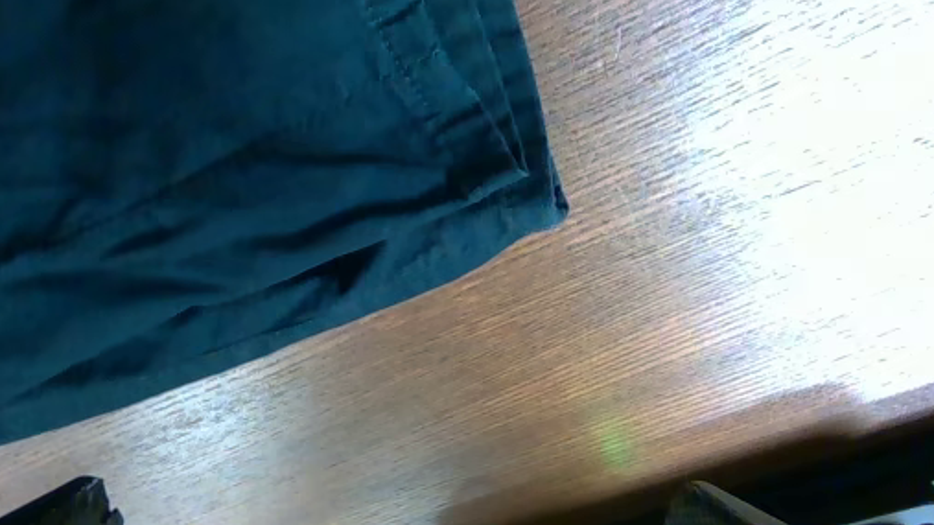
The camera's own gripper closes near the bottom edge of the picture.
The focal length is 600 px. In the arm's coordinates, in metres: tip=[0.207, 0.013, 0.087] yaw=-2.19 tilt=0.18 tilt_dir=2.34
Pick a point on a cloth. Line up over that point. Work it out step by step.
Cloth: at (159, 163)
Spot straight below the gripper: (401, 232)
Error right in the picture ≈ -0.068 m
Error up in the picture ≈ 0.018 m
Picture right, in the arm's axes = (cos(yaw), sin(yaw)) = (cos(-2.19), sin(-2.19)) = (-0.580, -0.814)
Picture up, in the arm's axes = (-sin(yaw), cos(yaw)) = (0.814, -0.580)
Move = error right · picture right + error up · picture up = -0.068 · (-0.580, -0.814) + 0.018 · (0.814, -0.580) = (0.054, 0.045) m
Target = tip + move = (0.207, 0.013) + (0.054, 0.045) = (0.261, 0.058) m
Distance to move = √(0.054² + 0.045²) = 0.070 m
Lined up before the move (within 0.02 m)? 0.070 ≥ 0.02, so no
